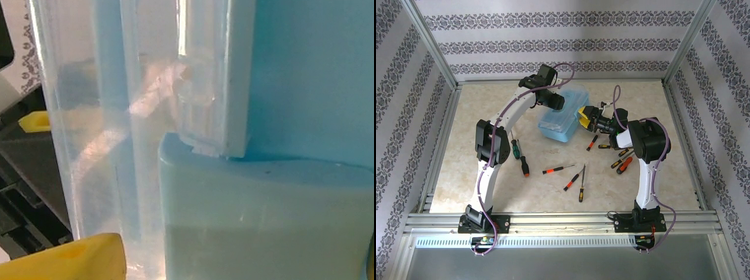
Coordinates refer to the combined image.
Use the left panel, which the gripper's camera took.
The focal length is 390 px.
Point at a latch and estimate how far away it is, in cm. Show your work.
Location: (268, 239)
Endpoints: (165, 224), (365, 259)
Apparent size = sqrt((365 - 165)^2 + (259 - 224)^2) = 203 px
True size ≈ 4.3 cm
Depth = focal length * true size / apparent size = 390 * 4.3 / 203 = 8.3 cm
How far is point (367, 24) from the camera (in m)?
0.071
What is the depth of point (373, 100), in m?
0.076
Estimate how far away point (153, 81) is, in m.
0.093
